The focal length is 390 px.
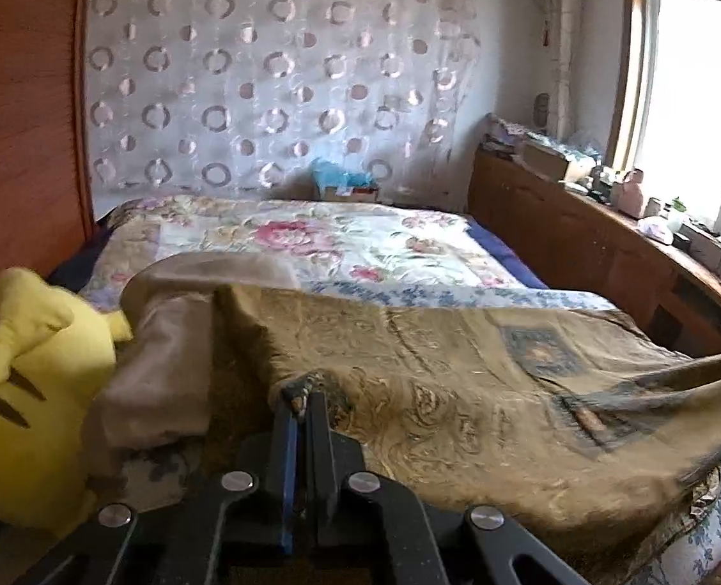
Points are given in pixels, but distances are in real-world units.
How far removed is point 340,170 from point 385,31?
33.21 inches

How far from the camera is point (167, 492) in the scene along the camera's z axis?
20.3 centimetres

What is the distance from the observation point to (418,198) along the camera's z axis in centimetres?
236.6

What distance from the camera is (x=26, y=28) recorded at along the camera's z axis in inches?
18.80

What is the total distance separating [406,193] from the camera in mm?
2327

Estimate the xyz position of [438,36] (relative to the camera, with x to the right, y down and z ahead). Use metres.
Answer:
(0.500, -1.456, 1.890)

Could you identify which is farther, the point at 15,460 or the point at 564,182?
the point at 564,182

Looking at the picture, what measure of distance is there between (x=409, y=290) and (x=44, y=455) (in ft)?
1.549

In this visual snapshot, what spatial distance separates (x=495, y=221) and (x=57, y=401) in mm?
2271

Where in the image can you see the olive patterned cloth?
(472, 391)

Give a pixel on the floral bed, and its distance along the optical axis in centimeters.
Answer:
[312,237], 122.5 centimeters

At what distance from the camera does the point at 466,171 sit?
238.1 centimetres

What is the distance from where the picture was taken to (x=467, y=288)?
51.6 cm

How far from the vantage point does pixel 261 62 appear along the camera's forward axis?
5.659 feet

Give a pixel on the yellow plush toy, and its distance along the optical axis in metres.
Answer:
(18, 410), 0.301 metres

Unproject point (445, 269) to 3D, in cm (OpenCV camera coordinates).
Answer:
(26.3, -7.2, 119.9)

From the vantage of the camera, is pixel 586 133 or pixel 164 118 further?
pixel 586 133

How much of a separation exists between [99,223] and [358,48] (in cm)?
155.6

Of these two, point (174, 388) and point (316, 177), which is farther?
point (316, 177)

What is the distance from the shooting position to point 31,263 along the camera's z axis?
0.672 meters
